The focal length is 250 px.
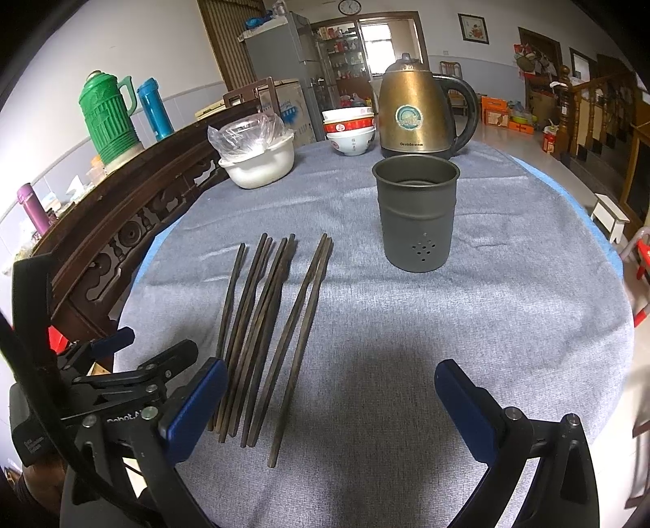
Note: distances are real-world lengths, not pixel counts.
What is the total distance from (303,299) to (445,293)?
0.141 m

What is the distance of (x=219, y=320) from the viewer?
262 mm

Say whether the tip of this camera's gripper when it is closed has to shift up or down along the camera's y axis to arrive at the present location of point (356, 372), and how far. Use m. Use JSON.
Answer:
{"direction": "down", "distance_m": 0.032}

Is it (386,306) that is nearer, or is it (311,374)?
(311,374)

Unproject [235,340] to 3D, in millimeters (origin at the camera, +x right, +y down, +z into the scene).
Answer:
(-92, 54, 232)

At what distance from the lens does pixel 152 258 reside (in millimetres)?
417

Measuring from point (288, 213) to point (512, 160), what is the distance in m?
0.502

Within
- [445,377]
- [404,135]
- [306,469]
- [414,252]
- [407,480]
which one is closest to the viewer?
[445,377]

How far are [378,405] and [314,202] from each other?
1.058ft

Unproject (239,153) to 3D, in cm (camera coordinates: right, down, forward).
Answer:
(-18.1, -26.9, 43.0)

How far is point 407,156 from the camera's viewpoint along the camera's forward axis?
22.3 cm

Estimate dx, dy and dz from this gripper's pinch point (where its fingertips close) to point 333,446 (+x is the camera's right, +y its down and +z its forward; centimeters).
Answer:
(0.2, 7.9, 2.5)

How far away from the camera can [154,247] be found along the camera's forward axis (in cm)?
43.8

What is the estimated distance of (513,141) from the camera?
2045 mm

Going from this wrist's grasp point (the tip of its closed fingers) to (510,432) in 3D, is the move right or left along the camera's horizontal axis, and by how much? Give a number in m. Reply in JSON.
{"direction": "right", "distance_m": 0.056}

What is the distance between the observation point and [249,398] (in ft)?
0.627

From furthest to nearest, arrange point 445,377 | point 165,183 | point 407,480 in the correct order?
point 165,183 > point 407,480 > point 445,377

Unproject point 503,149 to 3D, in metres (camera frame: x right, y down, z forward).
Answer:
(1.837, -1.447, 1.849)

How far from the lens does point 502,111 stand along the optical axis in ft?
7.652

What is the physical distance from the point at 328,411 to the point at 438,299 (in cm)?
13.9

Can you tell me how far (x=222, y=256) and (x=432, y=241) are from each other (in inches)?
11.27

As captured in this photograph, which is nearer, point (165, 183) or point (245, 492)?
point (245, 492)

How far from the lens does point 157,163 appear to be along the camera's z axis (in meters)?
0.441

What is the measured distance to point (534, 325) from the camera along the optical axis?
171mm

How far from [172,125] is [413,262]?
6.610 feet

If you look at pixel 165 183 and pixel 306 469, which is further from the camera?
pixel 165 183

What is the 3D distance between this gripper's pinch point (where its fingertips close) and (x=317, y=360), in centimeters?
8.2
